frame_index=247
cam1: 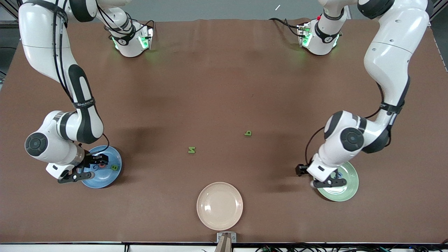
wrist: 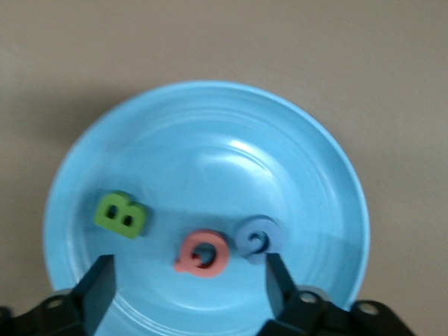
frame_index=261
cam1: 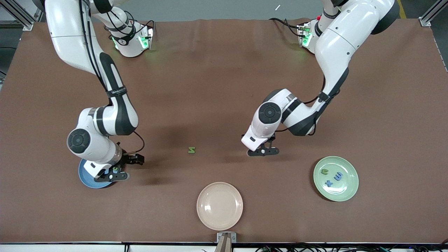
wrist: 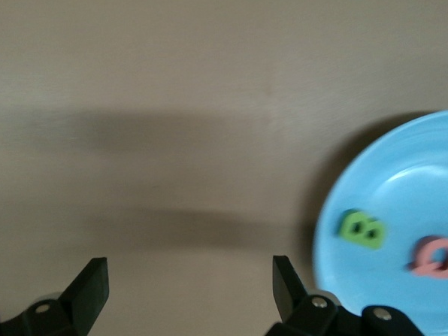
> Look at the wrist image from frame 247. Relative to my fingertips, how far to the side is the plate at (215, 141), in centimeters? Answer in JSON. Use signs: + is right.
{"right_cm": 1.5}
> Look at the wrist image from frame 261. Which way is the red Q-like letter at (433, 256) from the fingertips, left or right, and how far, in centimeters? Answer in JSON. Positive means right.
{"right_cm": 18.3}
